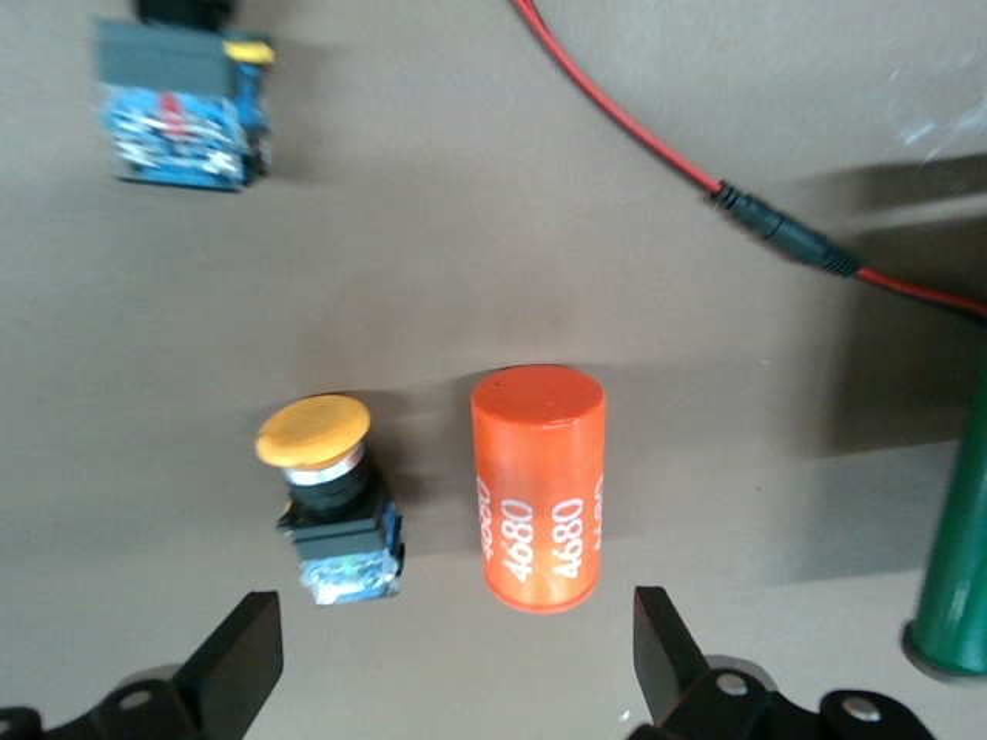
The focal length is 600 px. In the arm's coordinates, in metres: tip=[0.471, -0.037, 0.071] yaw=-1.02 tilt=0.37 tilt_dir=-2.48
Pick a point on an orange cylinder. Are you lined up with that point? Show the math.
Orange cylinder: pixel (538, 486)
Going straight down, the gripper lands at: (462, 440)
Error right in the image ~ 0.026 m
Error up in the image ~ 0.008 m (as if seen from straight overhead; perspective puts the point's pixel below the landing spot)
Image right, in the arm's axes = (cos(yaw), sin(yaw)) = (cos(-1.02), sin(-1.02)) = (0.523, -0.852)
Image up, in the arm's axes = (-sin(yaw), cos(yaw)) = (0.852, 0.523)
Move = error right * image right + error up * image up = 0.026 * (0.523, -0.852) + 0.008 * (0.852, 0.523) = (0.020, -0.018) m
Target = tip + move = (0.471, -0.037) + (0.020, -0.018) = (0.491, -0.055) m
Distance to move = sqrt(0.020**2 + (-0.018)**2) = 0.027 m
Lined up (within 0.02 m)? 0.027 >= 0.02, so no
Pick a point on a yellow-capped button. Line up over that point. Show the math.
Yellow-capped button: pixel (332, 500)
Going straight down, the gripper lands at: (462, 440)
Error right in the image ~ -0.046 m
Error up in the image ~ -0.004 m
Image right, in the arm's axes = (cos(yaw), sin(yaw)) = (cos(-1.02), sin(-1.02)) = (0.523, -0.852)
Image up, in the arm's axes = (-sin(yaw), cos(yaw)) = (0.852, 0.523)
Move = error right * image right + error up * image up = -0.046 * (0.523, -0.852) + (-0.004) * (0.852, 0.523) = (-0.027, 0.037) m
Target = tip + move = (0.471, -0.037) + (-0.027, 0.037) = (0.444, 0.000) m
Distance to move = sqrt((-0.027)**2 + 0.037**2) = 0.046 m
Lined up before moving (within 0.02 m)? 0.046 >= 0.02, so no
